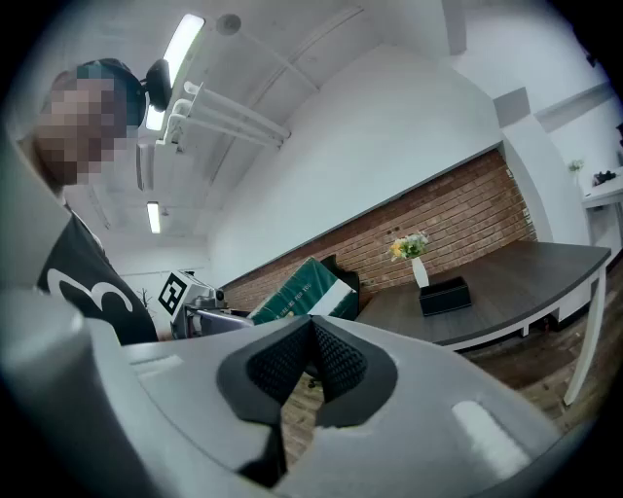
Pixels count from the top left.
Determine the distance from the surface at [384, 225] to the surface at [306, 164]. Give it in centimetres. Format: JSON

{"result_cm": 97.1}

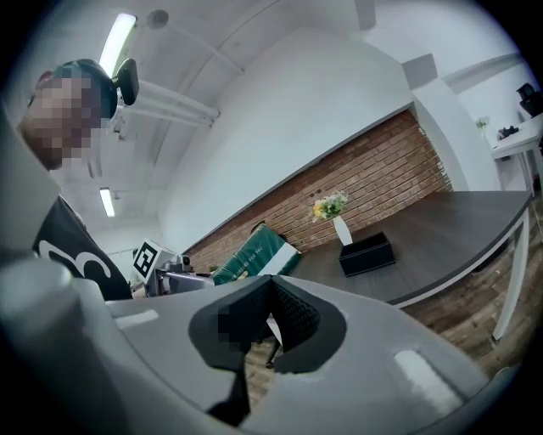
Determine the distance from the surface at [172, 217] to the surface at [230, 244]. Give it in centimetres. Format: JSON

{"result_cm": 182.4}

